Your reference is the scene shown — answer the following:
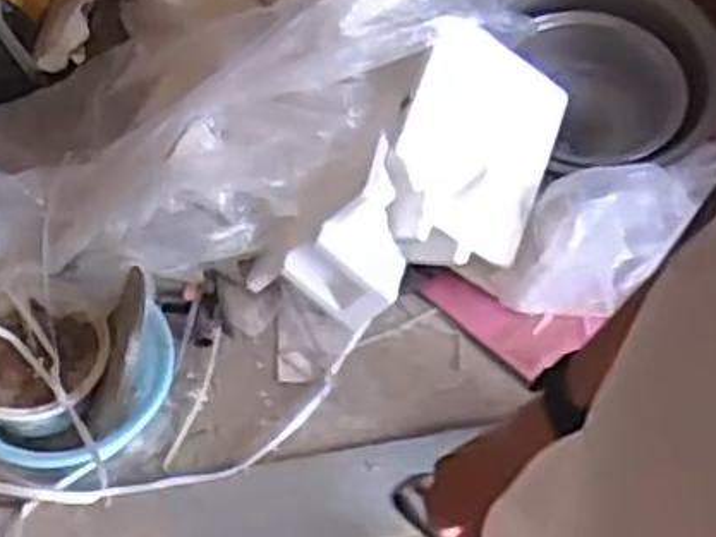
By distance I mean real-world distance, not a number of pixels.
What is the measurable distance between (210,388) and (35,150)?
533 millimetres

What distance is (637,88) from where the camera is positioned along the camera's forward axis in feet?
5.91

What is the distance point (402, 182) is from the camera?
4.961ft

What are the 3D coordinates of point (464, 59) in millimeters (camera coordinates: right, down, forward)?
(158, -321, 1554)

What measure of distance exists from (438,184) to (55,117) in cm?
65.8

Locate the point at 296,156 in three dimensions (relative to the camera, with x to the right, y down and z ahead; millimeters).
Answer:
(-92, -163, 1461)

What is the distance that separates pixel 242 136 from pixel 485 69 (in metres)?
0.40

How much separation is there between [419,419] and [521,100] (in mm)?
518

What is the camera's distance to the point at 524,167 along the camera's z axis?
1621 mm

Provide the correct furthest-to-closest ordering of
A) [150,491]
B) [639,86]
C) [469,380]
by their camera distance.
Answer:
[639,86], [469,380], [150,491]

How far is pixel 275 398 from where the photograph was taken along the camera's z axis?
59.80 inches

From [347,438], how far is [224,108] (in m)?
0.49

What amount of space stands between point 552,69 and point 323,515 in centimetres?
83.1

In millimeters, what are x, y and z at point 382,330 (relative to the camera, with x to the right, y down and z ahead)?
(30, 90, 1614)

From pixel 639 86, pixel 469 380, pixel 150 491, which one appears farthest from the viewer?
pixel 639 86

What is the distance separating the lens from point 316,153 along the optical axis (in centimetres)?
146.0

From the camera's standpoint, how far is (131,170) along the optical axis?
146.6 centimetres

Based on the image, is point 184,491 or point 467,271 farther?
point 467,271

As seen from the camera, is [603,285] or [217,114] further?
[603,285]

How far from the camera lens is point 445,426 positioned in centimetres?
149.7

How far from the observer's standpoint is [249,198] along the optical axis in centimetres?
143.1

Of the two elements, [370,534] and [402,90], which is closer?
[370,534]

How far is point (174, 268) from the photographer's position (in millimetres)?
1513
